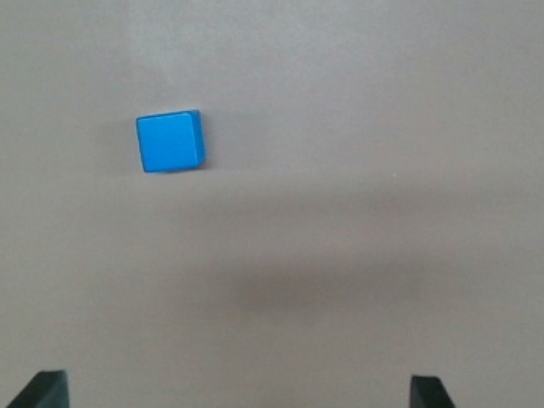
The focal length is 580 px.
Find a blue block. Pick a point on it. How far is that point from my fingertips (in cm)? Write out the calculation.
Where the fingertips would meet: at (244, 387), depth: about 16.4 cm
Blue block: at (170, 137), depth: about 51.2 cm
Forward = object depth - fingertip depth = 51.2 - 16.4 = 34.8 cm
Right of the fingertips: about -8.8 cm
Down from the fingertips: about -9.4 cm
Distance = sqrt(forward^2 + right^2 + down^2) = sqrt(34.8^2 + (-8.8)^2 + (-9.4)^2) = 37.1 cm
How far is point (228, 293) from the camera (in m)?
0.58
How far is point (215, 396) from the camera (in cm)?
59.7
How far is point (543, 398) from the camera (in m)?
0.59
